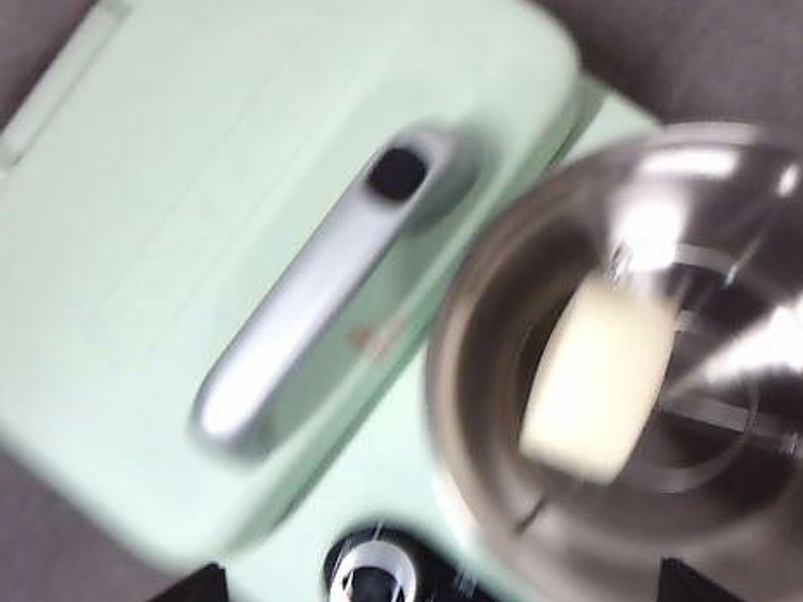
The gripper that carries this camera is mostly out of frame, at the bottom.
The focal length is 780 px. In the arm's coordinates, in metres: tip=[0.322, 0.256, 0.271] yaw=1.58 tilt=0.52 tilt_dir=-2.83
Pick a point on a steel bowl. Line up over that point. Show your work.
Steel bowl: at (800, 467)
Where the gripper would land: (500, 545)
Error right in the image: about 0.092 m
Error up in the image: about 0.025 m
Image right, in the arm's axes = (cos(yaw), sin(yaw)) = (cos(1.58), sin(1.58)) = (-0.009, 1.000)
Image up, in the arm's axes = (-sin(yaw), cos(yaw)) = (-1.000, -0.009)
Move = error right * image right + error up * image up = 0.092 * (-0.009, 1.000) + 0.025 * (-1.000, -0.009) = (-0.026, 0.092) m
Goal = tip + move = (0.322, 0.256) + (-0.026, 0.092) = (0.296, 0.348) m
Length of the move = sqrt((-0.026)^2 + 0.092^2) = 0.096 m
Lined up already (within 0.02 m)? 0.096 >= 0.02, so no
